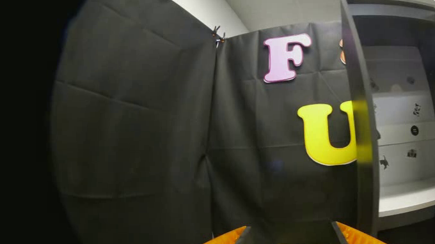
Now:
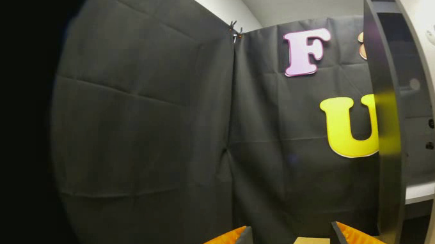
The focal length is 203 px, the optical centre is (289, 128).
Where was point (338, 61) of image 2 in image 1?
[318, 67]
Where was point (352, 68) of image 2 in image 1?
[331, 74]
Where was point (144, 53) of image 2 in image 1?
[126, 60]
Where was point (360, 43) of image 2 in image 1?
[341, 48]
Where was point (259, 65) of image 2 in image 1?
[239, 71]
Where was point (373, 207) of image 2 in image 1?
[350, 215]
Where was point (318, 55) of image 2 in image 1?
[297, 61]
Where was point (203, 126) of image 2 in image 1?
[182, 132]
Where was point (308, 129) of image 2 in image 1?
[285, 137]
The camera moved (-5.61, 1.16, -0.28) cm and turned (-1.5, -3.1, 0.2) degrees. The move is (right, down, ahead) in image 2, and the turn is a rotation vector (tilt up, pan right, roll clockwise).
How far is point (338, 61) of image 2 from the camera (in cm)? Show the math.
Same point in image 1: (318, 67)
Lens distortion: too large to triangulate
Depth ~ 100.3 cm
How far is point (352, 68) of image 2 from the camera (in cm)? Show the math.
Same point in image 1: (331, 74)
Lens distortion: too large to triangulate
Depth ~ 97.5 cm
